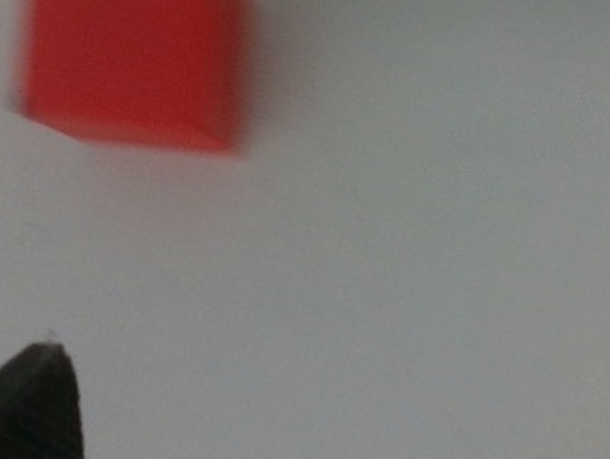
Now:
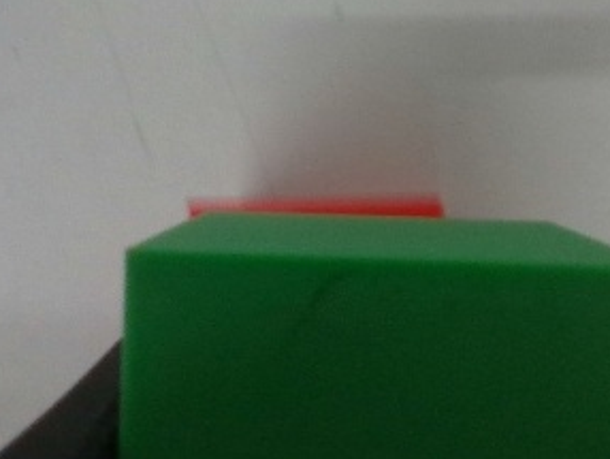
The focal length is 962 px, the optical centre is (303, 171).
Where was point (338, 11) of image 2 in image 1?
[29, 202]
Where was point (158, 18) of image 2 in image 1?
out of view
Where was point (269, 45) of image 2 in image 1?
out of view
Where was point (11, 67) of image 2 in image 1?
out of view
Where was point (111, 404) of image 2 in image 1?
on the gripper
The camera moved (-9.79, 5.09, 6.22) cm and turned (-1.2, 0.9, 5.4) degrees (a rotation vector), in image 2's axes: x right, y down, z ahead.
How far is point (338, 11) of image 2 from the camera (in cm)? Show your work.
Same point in image 1: (29, 202)
Lens distortion: small
Corrected for the turn = (29, 202) rotated by (1.2, -0.9, -5.4) degrees = (16, 208)
Parallax in x = 16 - 338 = -322 px
Pixels from centre = 16 - 303 = -287 px
Depth = (focal length * move right - pixels from centre * move ahead) / parallax = (962 * (-9.79) - (-287) * 6.22) / (-322) = (-9417.98 - (-1785.14)) / (-322) = -7632.84 / (-322) = 23.7 cm
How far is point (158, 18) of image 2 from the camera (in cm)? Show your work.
Same point in image 1: out of view, so can't triangulate
Depth by eye: about 24.1 cm
